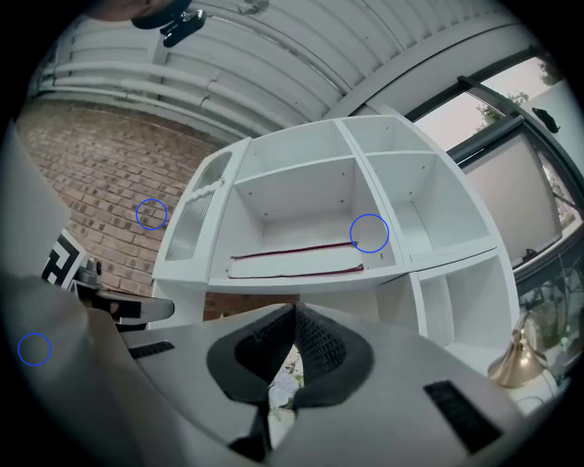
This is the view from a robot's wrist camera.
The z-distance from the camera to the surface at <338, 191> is 47 centimetres.
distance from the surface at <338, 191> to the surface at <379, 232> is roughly 25 centimetres
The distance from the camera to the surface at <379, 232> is 27 centimetres.
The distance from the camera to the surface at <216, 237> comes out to 34 centimetres.
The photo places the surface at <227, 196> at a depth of 40 centimetres.
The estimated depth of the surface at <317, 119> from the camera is 132 centimetres.
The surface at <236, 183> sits 43 centimetres from the camera.
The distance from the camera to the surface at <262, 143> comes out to 60 centimetres.
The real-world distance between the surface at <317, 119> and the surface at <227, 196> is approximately 160 centimetres.
